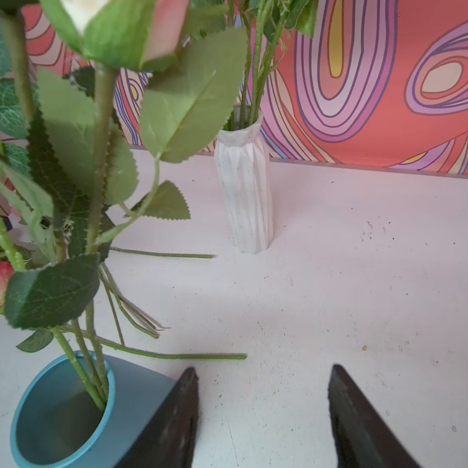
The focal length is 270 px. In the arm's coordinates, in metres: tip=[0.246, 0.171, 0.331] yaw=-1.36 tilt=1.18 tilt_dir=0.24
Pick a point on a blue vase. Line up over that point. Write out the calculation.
Blue vase: at (139, 387)
Spot straight below the gripper: (278, 449)
Error right in the image ≈ -0.115 m
Error up in the image ≈ 0.029 m
Image right, in the arm's axes = (cos(yaw), sin(yaw)) = (cos(-1.36), sin(-1.36)) = (0.209, -0.978)
Image up, in the arm's axes = (-sin(yaw), cos(yaw)) = (0.978, 0.209)
Move = error right * image right + error up * image up = -0.115 * (0.209, -0.978) + 0.029 * (0.978, 0.209) = (0.004, 0.119) m
Target = tip + move = (0.246, 0.171) + (0.004, 0.119) = (0.250, 0.290) m
Distance to move = sqrt(0.004^2 + 0.119^2) = 0.119 m
Lined up before the move (within 0.02 m)? 0.119 >= 0.02, so no
